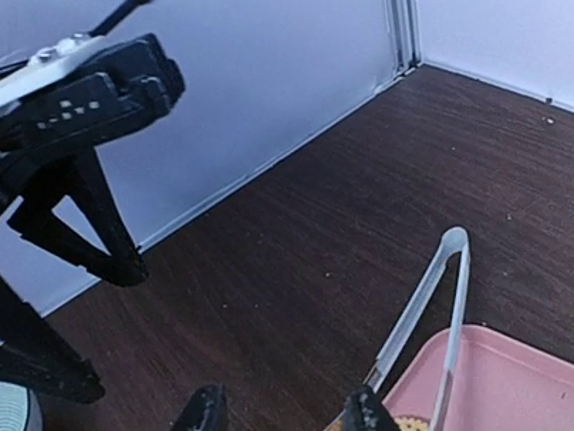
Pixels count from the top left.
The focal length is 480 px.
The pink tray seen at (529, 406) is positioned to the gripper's right.
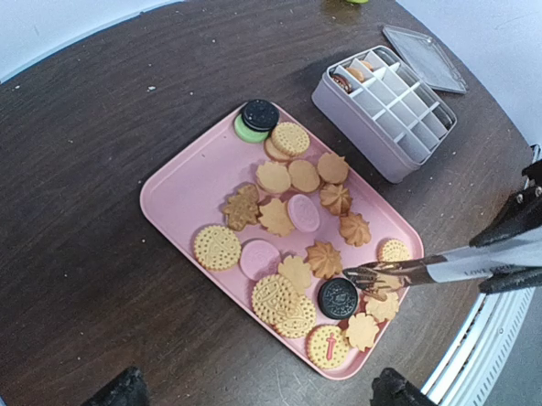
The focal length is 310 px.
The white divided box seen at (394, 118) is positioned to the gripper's right.
